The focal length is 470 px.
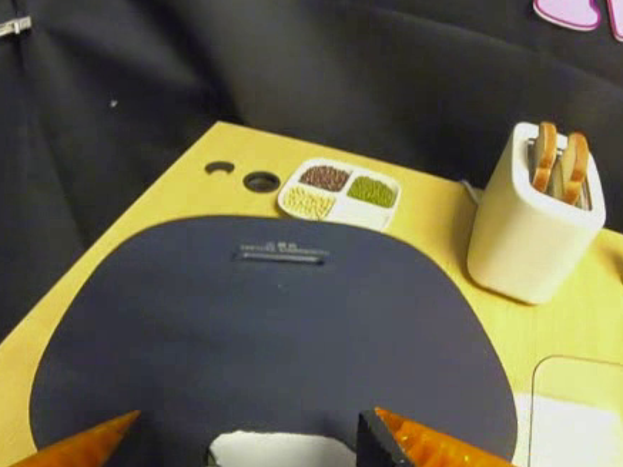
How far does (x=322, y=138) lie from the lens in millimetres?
837

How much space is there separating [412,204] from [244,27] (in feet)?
1.442

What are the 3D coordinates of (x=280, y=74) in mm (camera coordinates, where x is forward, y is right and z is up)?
(758, -50, 318)

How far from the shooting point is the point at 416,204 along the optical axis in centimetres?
70.4

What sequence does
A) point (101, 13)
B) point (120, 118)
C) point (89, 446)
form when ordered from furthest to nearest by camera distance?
point (120, 118), point (101, 13), point (89, 446)

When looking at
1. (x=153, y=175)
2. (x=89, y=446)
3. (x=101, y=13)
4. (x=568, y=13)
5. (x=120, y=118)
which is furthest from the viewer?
(x=153, y=175)

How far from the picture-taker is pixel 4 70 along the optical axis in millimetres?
675

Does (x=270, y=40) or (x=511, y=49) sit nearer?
(x=511, y=49)

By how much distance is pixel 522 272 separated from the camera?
0.537 meters

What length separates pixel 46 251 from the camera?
0.939 meters

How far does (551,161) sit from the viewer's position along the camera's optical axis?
1.576 ft

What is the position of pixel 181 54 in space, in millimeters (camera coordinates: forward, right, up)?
(752, -231, 374)

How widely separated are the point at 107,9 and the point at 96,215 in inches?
21.35

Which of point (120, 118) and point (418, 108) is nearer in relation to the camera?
point (418, 108)

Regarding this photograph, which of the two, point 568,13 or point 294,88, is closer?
point 568,13

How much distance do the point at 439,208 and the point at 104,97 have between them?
2.272ft

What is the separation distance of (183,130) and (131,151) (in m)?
0.144

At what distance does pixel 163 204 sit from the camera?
623 mm

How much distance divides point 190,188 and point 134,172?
0.367 metres

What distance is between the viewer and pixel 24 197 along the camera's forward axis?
833mm

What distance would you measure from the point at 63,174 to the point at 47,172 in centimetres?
3.8

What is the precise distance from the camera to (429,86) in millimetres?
726

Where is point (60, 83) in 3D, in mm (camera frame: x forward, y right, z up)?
(775, -500, 348)
